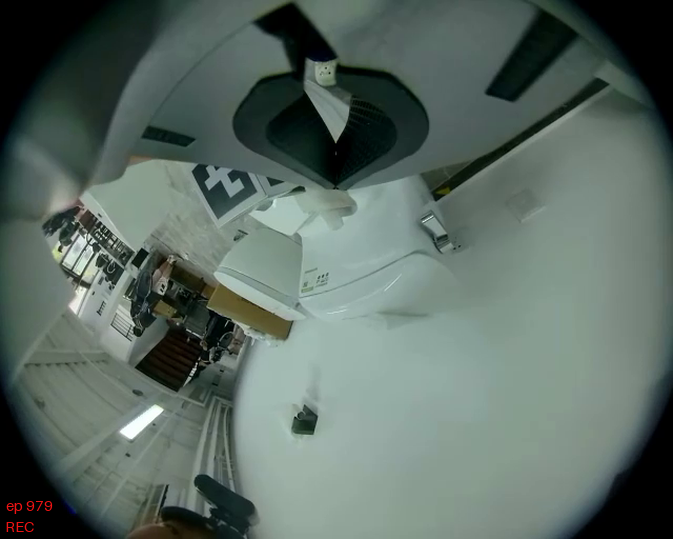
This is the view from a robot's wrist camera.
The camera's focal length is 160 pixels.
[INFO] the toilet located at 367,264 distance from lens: 28.3 centimeters
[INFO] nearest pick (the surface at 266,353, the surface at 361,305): the surface at 361,305
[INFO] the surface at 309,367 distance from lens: 89.3 centimeters
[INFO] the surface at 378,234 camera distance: 28.0 centimeters
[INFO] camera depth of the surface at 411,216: 22.7 centimeters
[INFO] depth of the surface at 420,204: 23.9 centimeters
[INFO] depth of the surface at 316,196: 24.6 centimeters
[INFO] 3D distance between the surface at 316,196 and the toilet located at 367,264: 14.8 centimeters
